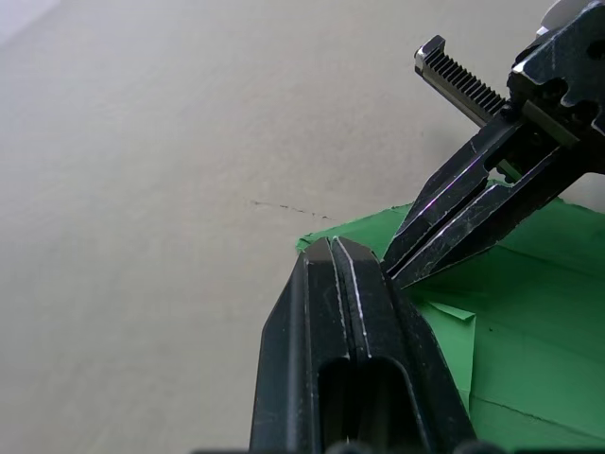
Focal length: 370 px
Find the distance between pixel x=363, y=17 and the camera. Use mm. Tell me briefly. The camera sees pixel x=363, y=17 at a depth of 231 millimeters.
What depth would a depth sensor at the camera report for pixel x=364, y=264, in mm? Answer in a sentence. Relative to the camera, pixel x=364, y=264 sits at a depth of 73 millimeters.
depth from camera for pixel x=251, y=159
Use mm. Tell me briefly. The scene depth at pixel x=251, y=159 is 164 millimeters.
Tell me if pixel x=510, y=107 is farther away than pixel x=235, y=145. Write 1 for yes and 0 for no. 0
